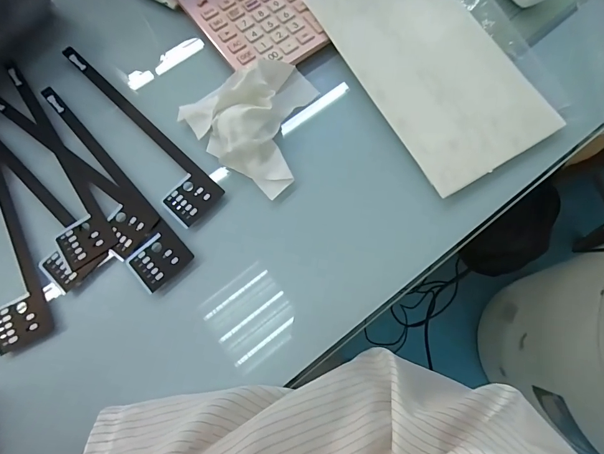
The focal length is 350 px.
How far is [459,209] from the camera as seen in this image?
30.0 cm

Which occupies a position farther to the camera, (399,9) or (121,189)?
(399,9)

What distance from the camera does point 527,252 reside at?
54.7cm

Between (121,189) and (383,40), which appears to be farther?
(383,40)

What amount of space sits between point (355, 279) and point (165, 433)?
0.625 ft

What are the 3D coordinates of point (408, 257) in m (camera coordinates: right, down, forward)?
(0.095, 0.027, 0.315)

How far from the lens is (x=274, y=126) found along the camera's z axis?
30.6 cm

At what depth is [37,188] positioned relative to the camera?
0.306 m

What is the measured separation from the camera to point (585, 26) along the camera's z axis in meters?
0.341

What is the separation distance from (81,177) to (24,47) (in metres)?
0.148

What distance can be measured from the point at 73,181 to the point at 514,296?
2.973ft

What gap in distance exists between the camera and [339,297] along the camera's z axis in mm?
326

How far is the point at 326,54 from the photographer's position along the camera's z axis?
1.084ft

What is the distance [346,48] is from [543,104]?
18.2cm

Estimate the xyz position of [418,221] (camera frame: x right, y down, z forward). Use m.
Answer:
(0.103, -0.005, 0.311)

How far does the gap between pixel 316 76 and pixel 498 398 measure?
0.301 metres

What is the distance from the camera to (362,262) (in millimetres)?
325

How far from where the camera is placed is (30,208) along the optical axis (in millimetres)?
298

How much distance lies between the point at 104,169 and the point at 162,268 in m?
0.106

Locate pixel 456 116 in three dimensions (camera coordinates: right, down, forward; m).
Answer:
(0.137, -0.098, 0.313)
